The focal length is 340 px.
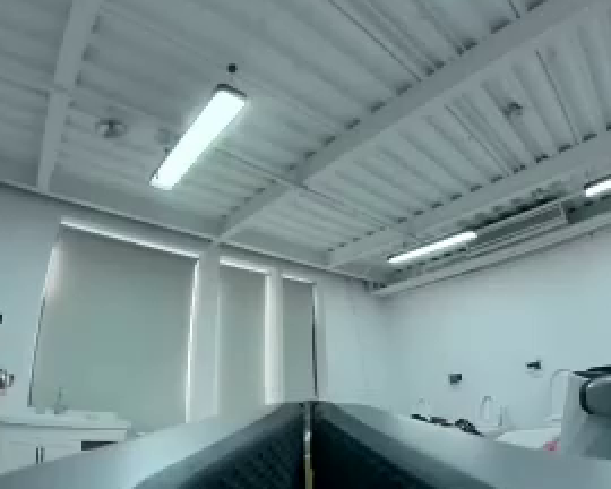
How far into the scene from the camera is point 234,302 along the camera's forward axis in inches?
199.59

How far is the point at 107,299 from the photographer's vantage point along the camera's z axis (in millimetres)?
3889

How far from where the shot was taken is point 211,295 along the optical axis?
4.769 metres

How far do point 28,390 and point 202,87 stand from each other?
3.625 m

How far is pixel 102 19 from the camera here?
6.100 ft

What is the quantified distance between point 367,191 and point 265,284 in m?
2.390

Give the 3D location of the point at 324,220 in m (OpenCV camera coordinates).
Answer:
(0.277, -0.344, 4.896)

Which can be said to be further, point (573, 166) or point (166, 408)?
point (166, 408)

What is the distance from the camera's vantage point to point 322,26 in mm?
2097

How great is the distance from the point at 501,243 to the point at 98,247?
5746mm

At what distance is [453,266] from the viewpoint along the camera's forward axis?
18.284 ft

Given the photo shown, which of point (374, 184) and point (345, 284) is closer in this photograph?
point (374, 184)

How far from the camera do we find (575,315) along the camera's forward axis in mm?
4314

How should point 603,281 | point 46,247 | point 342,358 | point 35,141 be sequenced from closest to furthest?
point 35,141, point 46,247, point 603,281, point 342,358

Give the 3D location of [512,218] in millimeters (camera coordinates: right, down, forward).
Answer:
(3039, -379, 4550)

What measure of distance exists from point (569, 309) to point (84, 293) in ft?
22.123

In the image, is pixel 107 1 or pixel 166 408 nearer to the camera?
pixel 107 1

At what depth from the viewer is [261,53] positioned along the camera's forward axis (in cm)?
228.1

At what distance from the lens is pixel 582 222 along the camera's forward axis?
167.41 inches

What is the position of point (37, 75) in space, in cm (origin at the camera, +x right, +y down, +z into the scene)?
(-216.1, -135.1, 217.1)

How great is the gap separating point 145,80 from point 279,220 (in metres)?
2.747

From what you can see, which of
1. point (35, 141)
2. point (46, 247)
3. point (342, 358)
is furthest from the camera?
point (342, 358)

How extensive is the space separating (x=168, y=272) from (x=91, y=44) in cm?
312.4
